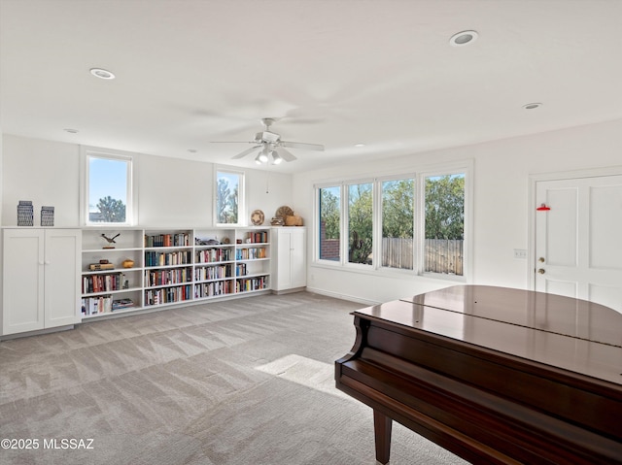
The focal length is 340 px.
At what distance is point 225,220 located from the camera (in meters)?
6.56

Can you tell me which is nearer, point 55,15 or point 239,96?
point 55,15

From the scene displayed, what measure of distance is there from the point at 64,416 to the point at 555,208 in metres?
5.14

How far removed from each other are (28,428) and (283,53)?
10.0 ft

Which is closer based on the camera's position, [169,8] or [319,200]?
[169,8]

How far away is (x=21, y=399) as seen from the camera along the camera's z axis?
104 inches

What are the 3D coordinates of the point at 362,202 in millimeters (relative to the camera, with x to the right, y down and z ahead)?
(943, -557, 6195)

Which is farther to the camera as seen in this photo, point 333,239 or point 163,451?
point 333,239

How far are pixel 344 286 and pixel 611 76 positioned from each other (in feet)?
15.4

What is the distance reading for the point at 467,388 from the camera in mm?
1434

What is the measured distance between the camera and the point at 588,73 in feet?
8.09

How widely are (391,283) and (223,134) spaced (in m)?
3.49

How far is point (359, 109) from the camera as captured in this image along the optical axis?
3271 millimetres

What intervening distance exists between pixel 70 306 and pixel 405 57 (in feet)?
15.9

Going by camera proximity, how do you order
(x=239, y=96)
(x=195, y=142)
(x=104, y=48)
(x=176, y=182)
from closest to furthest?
1. (x=104, y=48)
2. (x=239, y=96)
3. (x=195, y=142)
4. (x=176, y=182)

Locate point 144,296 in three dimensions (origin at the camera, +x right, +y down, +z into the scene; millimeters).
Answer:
(-2595, 999, 5219)

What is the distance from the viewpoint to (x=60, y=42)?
211cm

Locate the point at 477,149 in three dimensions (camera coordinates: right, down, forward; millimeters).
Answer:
(2271, -1125, 4566)

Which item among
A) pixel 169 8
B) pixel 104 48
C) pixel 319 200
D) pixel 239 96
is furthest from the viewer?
pixel 319 200

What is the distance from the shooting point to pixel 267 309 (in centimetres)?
555

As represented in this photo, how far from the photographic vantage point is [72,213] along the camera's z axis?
4844 millimetres

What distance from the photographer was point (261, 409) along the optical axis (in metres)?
2.54

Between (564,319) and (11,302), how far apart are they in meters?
5.42
